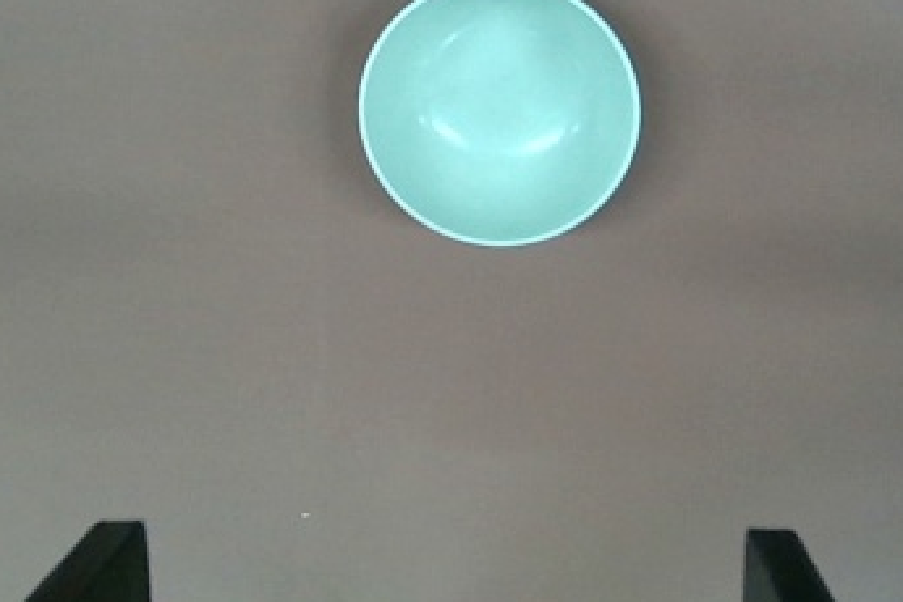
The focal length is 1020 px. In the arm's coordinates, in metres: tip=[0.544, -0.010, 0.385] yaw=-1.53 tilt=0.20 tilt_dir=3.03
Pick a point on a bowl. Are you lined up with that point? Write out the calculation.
Bowl: pixel (501, 111)
Going straight down, the gripper lands at: (515, 70)
Offset right in the image ≈ -0.008 m
Offset up in the image ≈ -0.022 m
Image right, in the arm's axes = (cos(yaw), sin(yaw)) = (cos(-1.53), sin(-1.53)) = (0.041, -0.999)
Image up, in the arm's axes = (-sin(yaw), cos(yaw)) = (0.999, 0.041)
Move = offset right * image right + offset up * image up = -0.008 * (0.041, -0.999) + (-0.022) * (0.999, 0.041) = (-0.022, 0.007) m
New position = tip + move = (0.544, -0.010) + (-0.022, 0.007) = (0.522, -0.003) m
Distance to move = sqrt((-0.022)^2 + 0.007^2) = 0.023 m
Lined up (within 0.02 m)? 0.023 >= 0.02, so no
